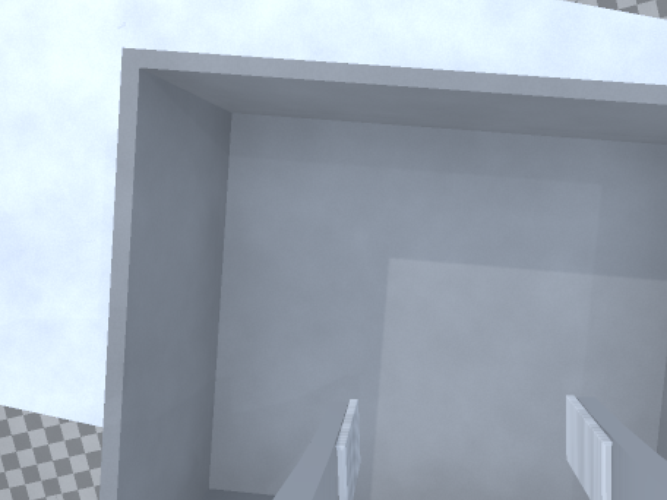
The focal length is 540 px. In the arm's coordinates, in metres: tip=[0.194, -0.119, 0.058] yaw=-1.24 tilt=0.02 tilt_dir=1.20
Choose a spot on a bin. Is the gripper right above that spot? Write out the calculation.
Bin: pixel (451, 306)
Spot straight below the gripper: (442, 319)
Error right in the picture ≈ 0.004 m
Error up in the picture ≈ 0.006 m
Picture right, in the arm's axes = (cos(yaw), sin(yaw)) = (cos(-1.24), sin(-1.24)) = (0.325, -0.946)
Picture up, in the arm's axes = (-sin(yaw), cos(yaw)) = (0.946, 0.325)
Move = error right × picture right + error up × picture up = 0.004 × (0.325, -0.946) + 0.006 × (0.946, 0.325) = (0.007, -0.002) m
New position = tip + move = (0.194, -0.119) + (0.007, -0.002) = (0.201, -0.121) m
Length of the move = √(0.007² + (-0.002)²) = 0.007 m
Lined up (within 0.02 m)? 0.007 < 0.02, so yes
